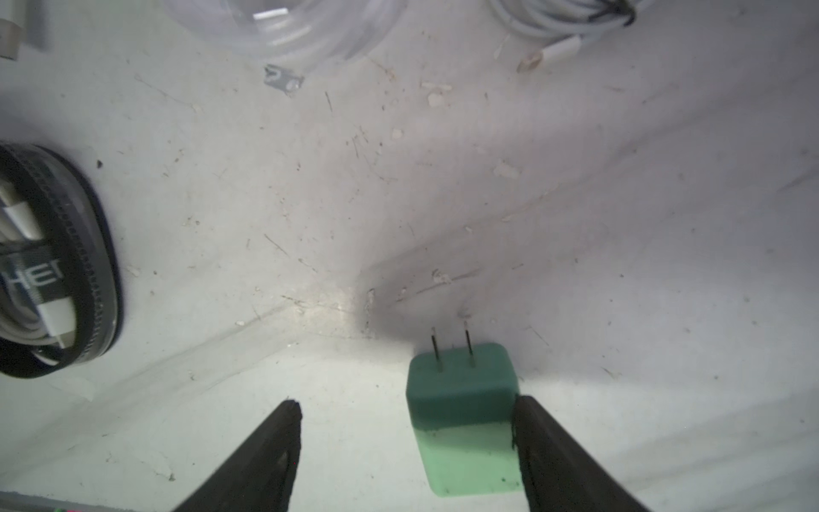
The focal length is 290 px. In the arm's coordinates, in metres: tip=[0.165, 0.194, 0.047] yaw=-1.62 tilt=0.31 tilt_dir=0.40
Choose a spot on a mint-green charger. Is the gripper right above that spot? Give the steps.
Mint-green charger: pixel (466, 412)
Going straight down, the gripper lands at: (410, 391)
Error right in the picture ≈ 0.020 m
Error up in the picture ≈ -0.004 m
Picture right, in the arm's axes = (cos(yaw), sin(yaw)) = (cos(-1.62), sin(-1.62)) = (-0.049, -0.999)
Picture up, in the arm's axes = (-sin(yaw), cos(yaw)) = (0.999, -0.049)
Move = error right * picture right + error up * picture up = 0.020 * (-0.049, -0.999) + (-0.004) * (0.999, -0.049) = (-0.005, -0.020) m
Target = tip + move = (0.165, 0.194) + (-0.005, -0.020) = (0.160, 0.174) m
Distance to move = sqrt((-0.005)^2 + (-0.020)^2) = 0.021 m
Lined up (within 0.02 m)? 0.021 >= 0.02, so no
